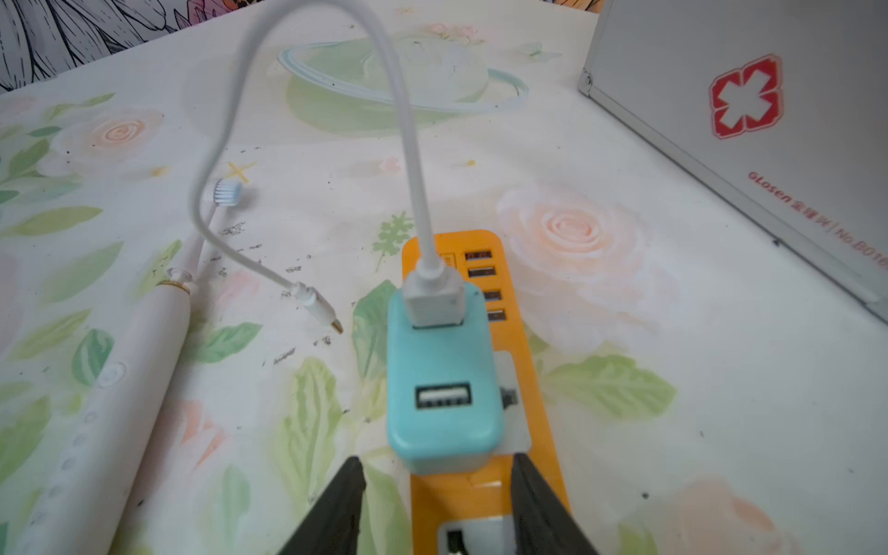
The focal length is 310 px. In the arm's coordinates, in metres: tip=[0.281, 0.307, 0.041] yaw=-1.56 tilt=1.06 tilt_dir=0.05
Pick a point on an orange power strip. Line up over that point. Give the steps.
Orange power strip: pixel (448, 498)
Where the gripper would land: (442, 478)
Error right in the image ~ 0.003 m
Error up in the image ~ -0.008 m
Image right, in the arm's axes = (cos(yaw), sin(yaw)) = (cos(-1.56), sin(-1.56)) = (0.011, -1.000)
Image up, in the arm's axes = (-sin(yaw), cos(yaw)) = (1.000, 0.011)
Move = error right * image right + error up * image up = 0.003 * (0.011, -1.000) + (-0.008) * (1.000, 0.011) = (-0.008, -0.003) m
Target = tip + move = (0.281, 0.307) + (-0.008, -0.003) = (0.273, 0.304) m
Length of the move = sqrt((-0.008)**2 + (-0.003)**2) = 0.009 m
Lined up to begin with (within 0.02 m)? 0.009 < 0.02, so yes
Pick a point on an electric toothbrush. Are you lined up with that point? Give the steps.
Electric toothbrush: pixel (78, 509)
Where the gripper would land: (442, 478)
Error right in the image ~ -0.133 m
Error up in the image ~ -0.012 m
Image right, in the arm's axes = (cos(yaw), sin(yaw)) = (cos(-1.56), sin(-1.56)) = (0.011, -1.000)
Image up, in the arm's axes = (-sin(yaw), cos(yaw)) = (1.000, 0.011)
Move = error right * image right + error up * image up = -0.133 * (0.011, -1.000) + (-0.012) * (1.000, 0.011) = (-0.013, 0.133) m
Target = tip + move = (0.281, 0.307) + (-0.013, 0.133) = (0.268, 0.440) m
Length of the move = sqrt((-0.013)**2 + 0.133**2) = 0.134 m
Lined up (within 0.02 m)? 0.134 >= 0.02, so no
